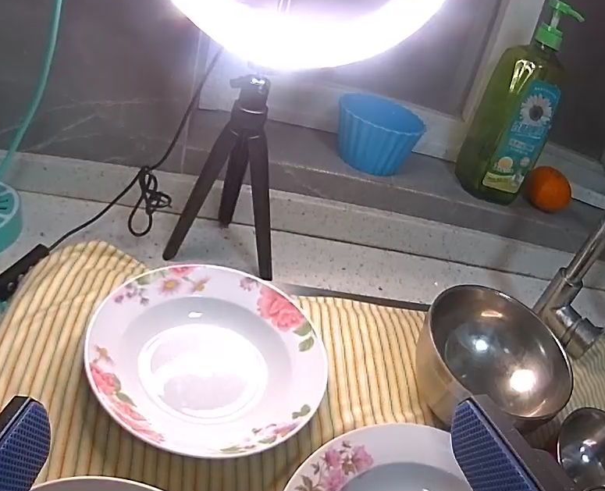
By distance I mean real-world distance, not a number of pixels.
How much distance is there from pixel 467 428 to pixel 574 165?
2.658 ft

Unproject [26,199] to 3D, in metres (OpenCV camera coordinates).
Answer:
(-0.328, -0.058, 0.506)

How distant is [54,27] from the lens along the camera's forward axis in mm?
332

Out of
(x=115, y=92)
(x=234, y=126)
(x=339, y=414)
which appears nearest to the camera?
(x=339, y=414)

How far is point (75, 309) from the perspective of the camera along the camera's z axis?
0.364 m

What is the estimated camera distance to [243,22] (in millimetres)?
345

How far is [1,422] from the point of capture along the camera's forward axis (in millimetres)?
82

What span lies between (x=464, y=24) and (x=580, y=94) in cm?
26.8

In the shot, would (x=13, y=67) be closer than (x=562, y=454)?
No

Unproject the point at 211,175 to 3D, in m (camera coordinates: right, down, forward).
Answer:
(-0.085, -0.067, 0.445)

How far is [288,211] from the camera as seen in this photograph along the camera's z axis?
1.870ft

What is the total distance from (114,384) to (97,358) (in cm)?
2.3

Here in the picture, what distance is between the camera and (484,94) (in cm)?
58.2

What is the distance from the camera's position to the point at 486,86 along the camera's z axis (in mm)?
617

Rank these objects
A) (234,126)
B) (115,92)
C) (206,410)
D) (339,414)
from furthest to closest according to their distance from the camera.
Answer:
(115,92), (234,126), (339,414), (206,410)

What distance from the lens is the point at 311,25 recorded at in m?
0.367

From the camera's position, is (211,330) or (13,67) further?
(13,67)

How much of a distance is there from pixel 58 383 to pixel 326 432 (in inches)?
7.98

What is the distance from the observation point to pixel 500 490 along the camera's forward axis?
0.274ft

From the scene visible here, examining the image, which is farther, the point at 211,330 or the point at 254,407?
the point at 211,330

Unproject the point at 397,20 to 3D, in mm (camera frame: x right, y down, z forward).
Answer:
(85, -191, 374)

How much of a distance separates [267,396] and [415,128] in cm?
39.0

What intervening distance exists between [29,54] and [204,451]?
0.443m
